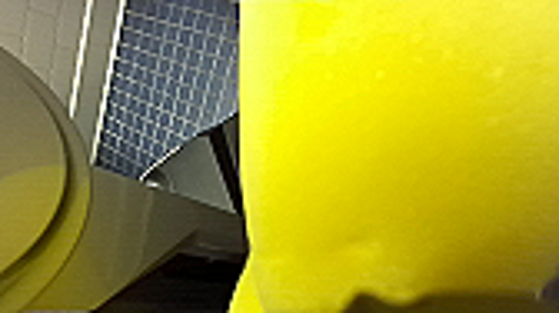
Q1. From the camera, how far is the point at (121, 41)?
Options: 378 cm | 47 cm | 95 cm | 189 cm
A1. 95 cm

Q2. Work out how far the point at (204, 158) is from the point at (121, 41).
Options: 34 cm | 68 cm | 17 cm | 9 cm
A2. 68 cm

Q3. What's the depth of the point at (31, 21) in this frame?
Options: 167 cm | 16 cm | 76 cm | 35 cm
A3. 76 cm

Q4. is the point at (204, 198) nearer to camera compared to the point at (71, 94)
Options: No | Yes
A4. Yes

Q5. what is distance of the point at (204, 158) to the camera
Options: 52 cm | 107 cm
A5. 52 cm

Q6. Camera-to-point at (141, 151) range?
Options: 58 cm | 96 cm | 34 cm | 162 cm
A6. 96 cm

